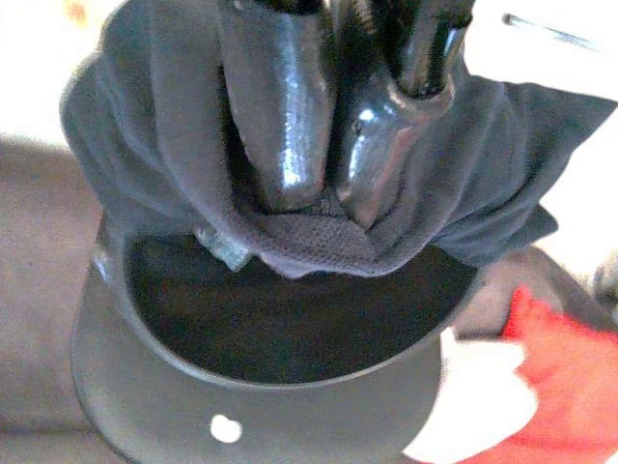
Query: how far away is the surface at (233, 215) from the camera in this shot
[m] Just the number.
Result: 0.070
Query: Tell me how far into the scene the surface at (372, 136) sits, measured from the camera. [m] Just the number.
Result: 0.062
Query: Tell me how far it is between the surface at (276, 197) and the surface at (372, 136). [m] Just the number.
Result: 0.020
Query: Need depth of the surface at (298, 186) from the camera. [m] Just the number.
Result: 0.067
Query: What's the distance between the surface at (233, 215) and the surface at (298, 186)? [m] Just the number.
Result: 0.013
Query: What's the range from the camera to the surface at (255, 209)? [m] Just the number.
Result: 0.073
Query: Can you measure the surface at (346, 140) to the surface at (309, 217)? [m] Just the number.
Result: 0.016
